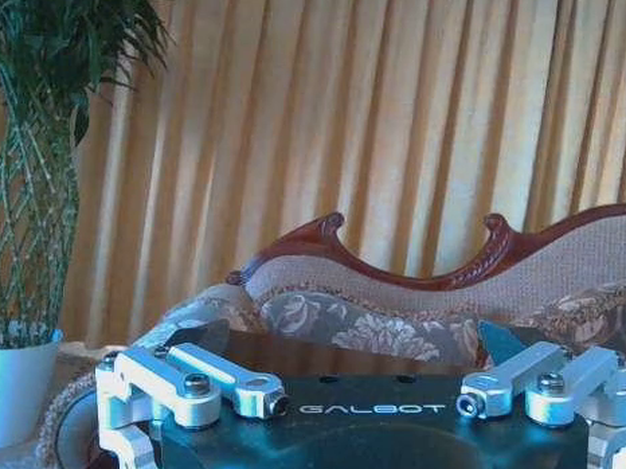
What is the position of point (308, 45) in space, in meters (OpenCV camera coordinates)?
(-0.020, -0.846, 2.320)

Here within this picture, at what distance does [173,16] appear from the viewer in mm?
2346

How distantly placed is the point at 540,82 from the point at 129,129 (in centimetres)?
183.9

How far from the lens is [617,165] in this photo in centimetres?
230.8

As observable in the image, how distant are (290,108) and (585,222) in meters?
1.29

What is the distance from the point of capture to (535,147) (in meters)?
2.25

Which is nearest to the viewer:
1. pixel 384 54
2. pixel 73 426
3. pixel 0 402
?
pixel 73 426

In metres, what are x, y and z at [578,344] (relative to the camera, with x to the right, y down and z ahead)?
(0.768, 0.318, 1.520)

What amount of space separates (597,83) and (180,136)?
1.88 metres

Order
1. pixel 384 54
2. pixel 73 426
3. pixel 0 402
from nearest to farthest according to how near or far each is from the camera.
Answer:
pixel 73 426 → pixel 0 402 → pixel 384 54

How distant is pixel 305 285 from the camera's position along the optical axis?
1.67 m

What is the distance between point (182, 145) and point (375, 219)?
0.94 m

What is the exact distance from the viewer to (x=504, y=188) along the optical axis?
2.29 m

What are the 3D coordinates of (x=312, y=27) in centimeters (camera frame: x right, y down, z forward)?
(-0.2, -92.2, 231.1)

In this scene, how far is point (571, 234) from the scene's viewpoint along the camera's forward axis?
1807mm

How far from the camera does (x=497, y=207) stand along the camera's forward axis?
228.2cm

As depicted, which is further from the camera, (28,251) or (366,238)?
(366,238)

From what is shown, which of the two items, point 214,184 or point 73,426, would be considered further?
point 214,184

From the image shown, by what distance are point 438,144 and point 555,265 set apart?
0.79m

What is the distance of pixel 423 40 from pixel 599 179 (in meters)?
1.01

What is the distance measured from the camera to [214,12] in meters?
2.33

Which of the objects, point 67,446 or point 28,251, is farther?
point 28,251

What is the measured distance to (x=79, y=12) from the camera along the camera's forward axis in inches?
64.84
